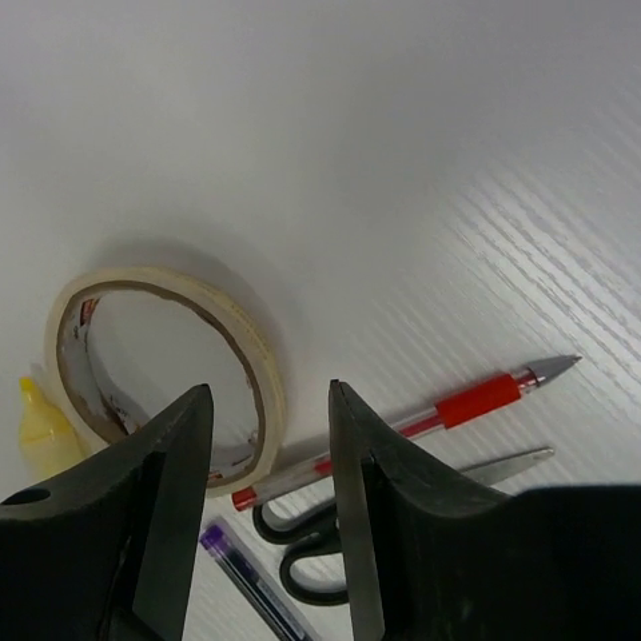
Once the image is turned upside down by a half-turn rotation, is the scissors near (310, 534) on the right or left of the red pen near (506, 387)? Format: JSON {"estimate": "right"}
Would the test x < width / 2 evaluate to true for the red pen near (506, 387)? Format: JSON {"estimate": "no"}
